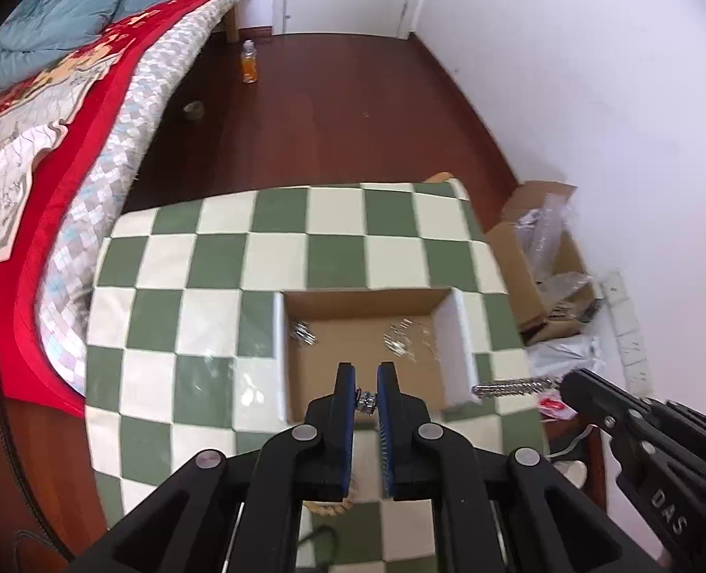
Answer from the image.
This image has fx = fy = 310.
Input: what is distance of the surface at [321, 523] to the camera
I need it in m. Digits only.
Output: 0.259
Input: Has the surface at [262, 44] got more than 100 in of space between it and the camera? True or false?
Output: False.
